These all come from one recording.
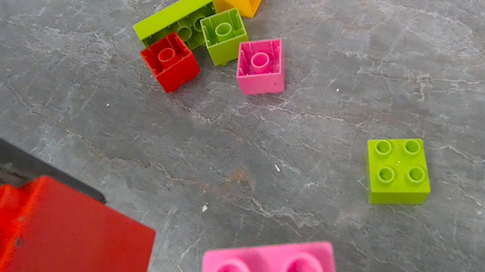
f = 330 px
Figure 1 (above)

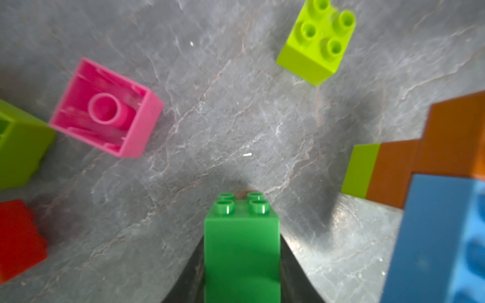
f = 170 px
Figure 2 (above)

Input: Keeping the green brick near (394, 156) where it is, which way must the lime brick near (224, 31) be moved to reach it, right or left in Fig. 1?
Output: Right
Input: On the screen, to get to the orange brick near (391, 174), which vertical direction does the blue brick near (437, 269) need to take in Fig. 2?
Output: Up
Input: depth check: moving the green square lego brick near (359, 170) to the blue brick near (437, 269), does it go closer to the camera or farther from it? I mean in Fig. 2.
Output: Closer
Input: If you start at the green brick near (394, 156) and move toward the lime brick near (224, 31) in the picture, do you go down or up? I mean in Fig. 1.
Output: Up
